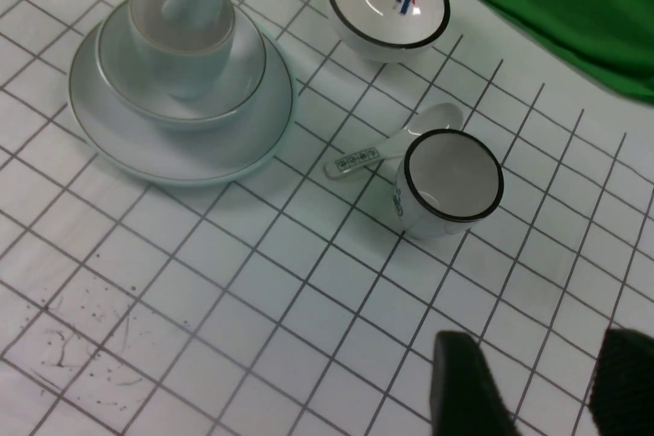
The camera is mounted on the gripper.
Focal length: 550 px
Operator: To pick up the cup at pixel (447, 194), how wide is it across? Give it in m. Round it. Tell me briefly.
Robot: Maybe 0.09 metres.
